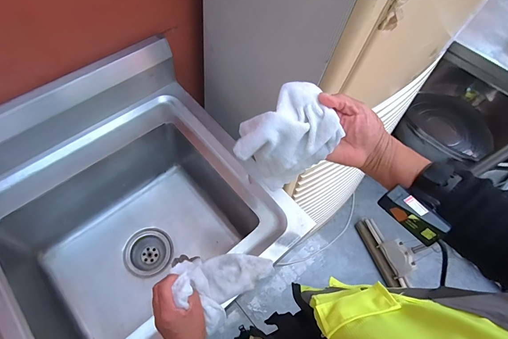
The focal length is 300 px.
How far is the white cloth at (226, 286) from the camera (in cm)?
49.1
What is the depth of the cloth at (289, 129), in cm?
39.3
